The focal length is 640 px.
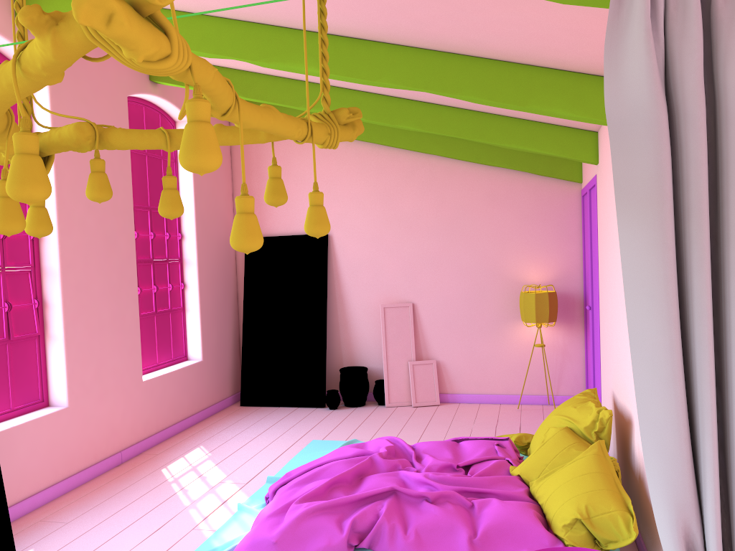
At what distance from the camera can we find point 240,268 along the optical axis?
8.65 metres

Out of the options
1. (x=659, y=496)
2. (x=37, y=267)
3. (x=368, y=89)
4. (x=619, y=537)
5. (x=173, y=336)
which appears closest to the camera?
(x=659, y=496)

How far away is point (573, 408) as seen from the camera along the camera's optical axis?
15.0 feet

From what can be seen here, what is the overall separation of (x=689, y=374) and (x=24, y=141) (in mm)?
1927

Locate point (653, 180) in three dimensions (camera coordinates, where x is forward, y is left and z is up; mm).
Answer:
(1861, -836, 300)

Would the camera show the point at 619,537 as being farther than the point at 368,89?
No

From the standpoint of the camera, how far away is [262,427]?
7213 mm

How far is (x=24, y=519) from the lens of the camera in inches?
190

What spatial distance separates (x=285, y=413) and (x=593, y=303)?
381 centimetres

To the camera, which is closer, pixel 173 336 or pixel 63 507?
pixel 63 507

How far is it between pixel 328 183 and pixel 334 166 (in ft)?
0.75

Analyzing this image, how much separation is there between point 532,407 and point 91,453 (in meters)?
4.85

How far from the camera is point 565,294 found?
301 inches

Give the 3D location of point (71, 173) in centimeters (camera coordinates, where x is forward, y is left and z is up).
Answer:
(556, 259, 95)

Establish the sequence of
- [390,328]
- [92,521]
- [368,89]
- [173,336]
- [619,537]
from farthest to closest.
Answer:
1. [390,328]
2. [173,336]
3. [368,89]
4. [92,521]
5. [619,537]

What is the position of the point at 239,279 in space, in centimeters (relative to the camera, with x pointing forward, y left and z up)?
(866, 174, 5)

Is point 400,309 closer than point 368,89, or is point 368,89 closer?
point 368,89

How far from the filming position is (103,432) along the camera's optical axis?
590cm

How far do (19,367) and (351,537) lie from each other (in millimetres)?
3263

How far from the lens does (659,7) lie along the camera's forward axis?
183 cm

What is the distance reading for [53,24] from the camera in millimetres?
1410

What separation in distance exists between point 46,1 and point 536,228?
18.1 feet

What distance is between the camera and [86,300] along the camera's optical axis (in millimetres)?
5712
